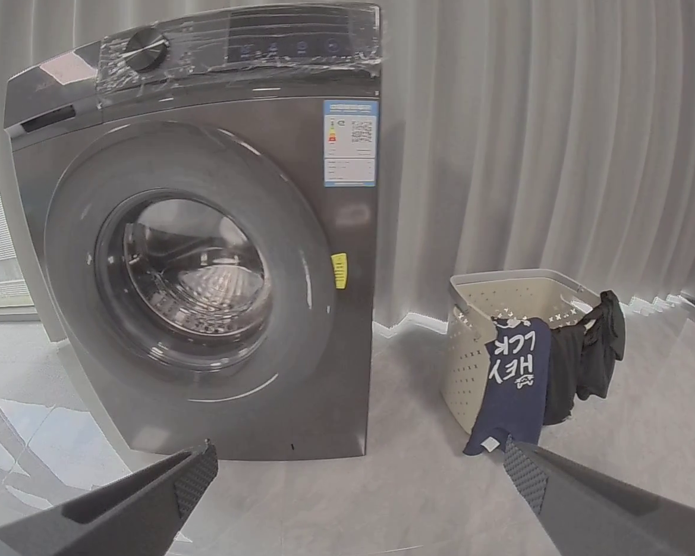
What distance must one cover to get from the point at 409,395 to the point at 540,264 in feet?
2.44

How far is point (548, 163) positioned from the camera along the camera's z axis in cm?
97.8

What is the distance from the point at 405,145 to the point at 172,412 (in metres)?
0.91

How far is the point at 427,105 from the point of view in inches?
35.59

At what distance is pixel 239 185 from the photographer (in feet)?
1.24

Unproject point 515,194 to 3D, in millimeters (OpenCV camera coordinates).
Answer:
(574, -294, 972)

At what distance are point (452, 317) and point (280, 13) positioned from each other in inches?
27.05

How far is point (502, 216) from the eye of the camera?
102.7 centimetres

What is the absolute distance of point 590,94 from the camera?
856 mm

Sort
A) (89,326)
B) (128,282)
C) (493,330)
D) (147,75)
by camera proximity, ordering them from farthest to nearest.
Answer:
(493,330) → (128,282) → (89,326) → (147,75)

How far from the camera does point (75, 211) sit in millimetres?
359

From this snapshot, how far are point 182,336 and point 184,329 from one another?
0.050 ft

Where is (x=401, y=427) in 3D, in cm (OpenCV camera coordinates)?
(14.0, 38.9, 74.7)

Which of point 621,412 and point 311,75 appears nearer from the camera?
point 311,75

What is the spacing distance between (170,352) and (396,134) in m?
0.82

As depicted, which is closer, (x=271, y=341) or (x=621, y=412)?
(x=271, y=341)

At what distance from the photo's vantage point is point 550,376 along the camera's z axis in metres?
0.56

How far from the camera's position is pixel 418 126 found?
90.0 cm

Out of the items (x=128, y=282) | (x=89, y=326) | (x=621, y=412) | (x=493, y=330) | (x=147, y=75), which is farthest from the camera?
(x=621, y=412)

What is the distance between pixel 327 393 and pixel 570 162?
113.6 cm

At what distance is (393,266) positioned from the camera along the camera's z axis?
1.05 m

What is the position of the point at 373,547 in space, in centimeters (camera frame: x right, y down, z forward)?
(4.6, 51.6, 46.9)

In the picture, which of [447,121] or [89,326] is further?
[447,121]
